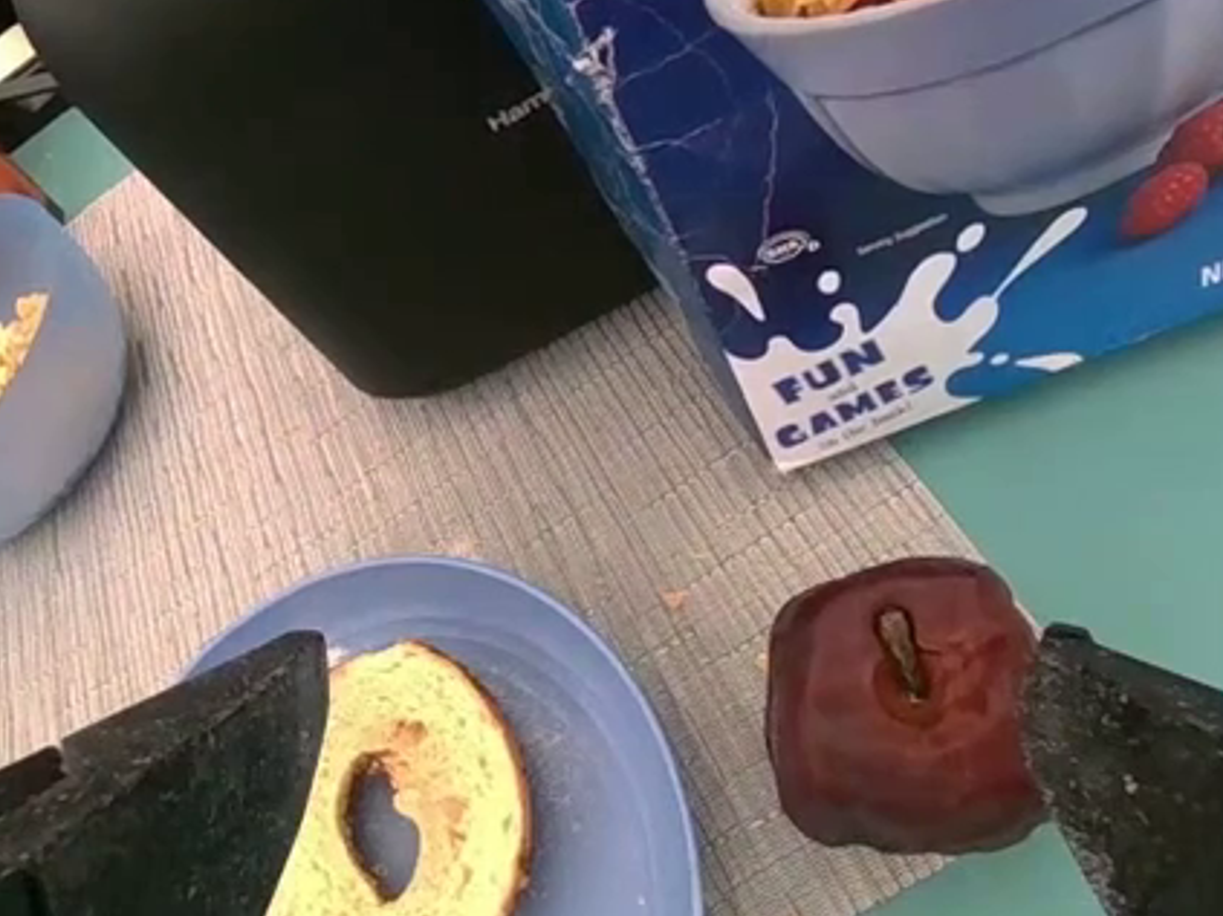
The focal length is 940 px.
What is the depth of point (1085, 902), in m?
0.204
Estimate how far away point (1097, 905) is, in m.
0.203
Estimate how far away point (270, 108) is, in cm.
22.7
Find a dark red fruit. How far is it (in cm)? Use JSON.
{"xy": [903, 703], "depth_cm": 17.3}
